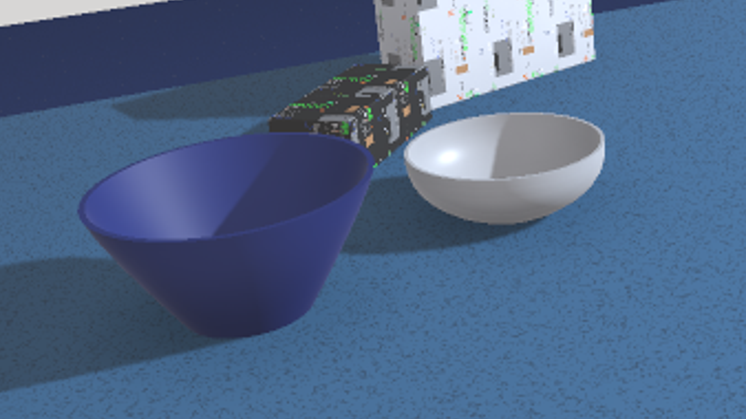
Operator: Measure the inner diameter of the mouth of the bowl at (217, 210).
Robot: 11.2 cm
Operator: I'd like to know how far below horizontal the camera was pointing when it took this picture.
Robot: 22 degrees
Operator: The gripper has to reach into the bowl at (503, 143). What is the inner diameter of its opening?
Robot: 9.1 cm
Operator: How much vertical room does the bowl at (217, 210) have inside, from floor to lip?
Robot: 5.3 cm
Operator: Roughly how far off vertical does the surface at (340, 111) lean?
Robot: 88 degrees
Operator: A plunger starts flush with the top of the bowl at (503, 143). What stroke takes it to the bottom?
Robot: 2.8 cm
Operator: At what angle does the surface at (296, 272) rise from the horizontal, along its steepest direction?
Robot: 60 degrees
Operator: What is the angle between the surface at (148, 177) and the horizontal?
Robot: 65 degrees
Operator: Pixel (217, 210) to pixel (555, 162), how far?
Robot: 17.0 cm
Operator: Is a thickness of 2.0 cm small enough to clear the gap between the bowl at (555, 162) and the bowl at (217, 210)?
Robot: yes
